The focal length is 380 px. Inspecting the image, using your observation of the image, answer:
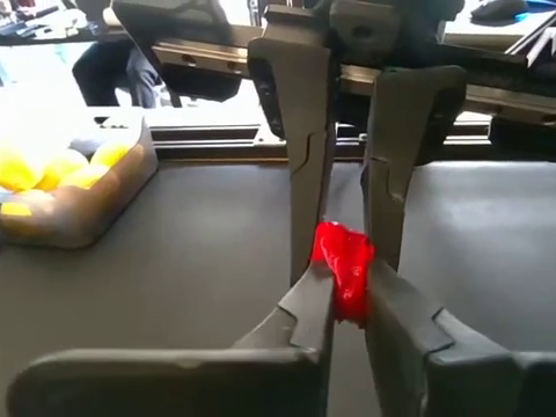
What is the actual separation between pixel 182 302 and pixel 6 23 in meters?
2.159

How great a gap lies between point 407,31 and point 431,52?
0.012 m

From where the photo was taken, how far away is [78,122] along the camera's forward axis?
55.4cm

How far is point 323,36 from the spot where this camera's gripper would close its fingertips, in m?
0.085

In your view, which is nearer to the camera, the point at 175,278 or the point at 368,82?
the point at 368,82

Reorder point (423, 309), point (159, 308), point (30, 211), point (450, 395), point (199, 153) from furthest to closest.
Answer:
point (199, 153)
point (30, 211)
point (159, 308)
point (423, 309)
point (450, 395)

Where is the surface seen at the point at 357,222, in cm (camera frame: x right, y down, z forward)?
(8.8, 1.6, 40.9)

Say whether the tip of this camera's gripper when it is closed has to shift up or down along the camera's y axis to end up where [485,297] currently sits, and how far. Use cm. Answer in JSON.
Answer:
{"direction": "down", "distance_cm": 5.8}

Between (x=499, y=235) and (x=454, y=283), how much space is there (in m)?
0.086

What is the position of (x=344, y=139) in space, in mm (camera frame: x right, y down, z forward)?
(93, -95, 515)

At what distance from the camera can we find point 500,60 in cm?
12.4

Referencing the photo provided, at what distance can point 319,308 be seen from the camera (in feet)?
0.239

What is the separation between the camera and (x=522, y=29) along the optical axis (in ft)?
2.178

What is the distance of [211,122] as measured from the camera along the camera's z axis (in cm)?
60.4

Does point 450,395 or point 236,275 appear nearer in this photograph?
point 450,395

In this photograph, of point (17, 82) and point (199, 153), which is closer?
point (199, 153)

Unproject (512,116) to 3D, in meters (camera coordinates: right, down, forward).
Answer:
(0.089, -0.035, 0.134)

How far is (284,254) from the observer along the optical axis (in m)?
0.388

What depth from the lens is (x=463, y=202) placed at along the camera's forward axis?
41.1 cm

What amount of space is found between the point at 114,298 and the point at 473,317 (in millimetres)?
329

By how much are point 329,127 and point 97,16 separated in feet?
6.916

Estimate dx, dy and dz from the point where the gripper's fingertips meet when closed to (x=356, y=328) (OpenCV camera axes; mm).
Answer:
(45, 80, 201)

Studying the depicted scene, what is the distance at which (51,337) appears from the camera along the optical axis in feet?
1.144

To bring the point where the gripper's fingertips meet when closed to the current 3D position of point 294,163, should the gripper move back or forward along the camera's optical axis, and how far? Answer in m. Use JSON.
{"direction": "forward", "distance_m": 0.031}

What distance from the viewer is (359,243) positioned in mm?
103

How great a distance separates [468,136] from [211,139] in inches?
14.54

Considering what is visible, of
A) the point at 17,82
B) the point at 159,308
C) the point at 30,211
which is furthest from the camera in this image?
the point at 17,82
